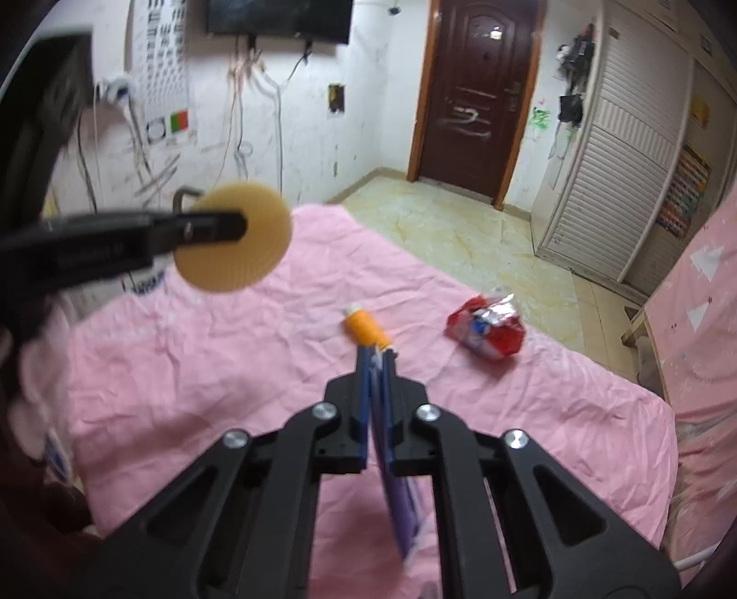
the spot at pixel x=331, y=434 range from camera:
0.072 m
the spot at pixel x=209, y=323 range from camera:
0.217 m
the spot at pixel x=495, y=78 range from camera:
1.608 m
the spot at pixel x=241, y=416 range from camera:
0.164 m
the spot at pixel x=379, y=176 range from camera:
2.469 m
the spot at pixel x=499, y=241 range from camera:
1.852 m
